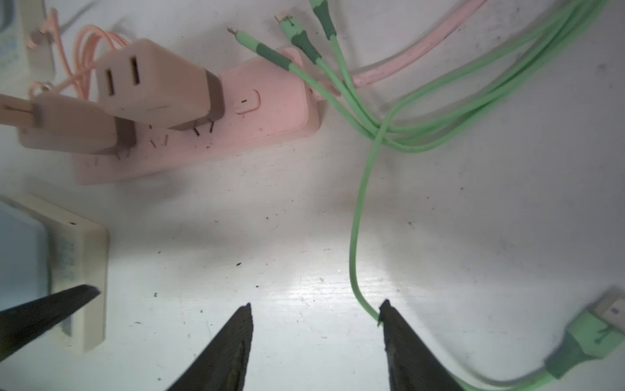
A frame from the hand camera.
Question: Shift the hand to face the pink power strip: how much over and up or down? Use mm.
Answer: left: 18 millimeters, up: 67 millimeters

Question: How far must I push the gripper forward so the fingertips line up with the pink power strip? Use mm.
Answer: 70 millimeters

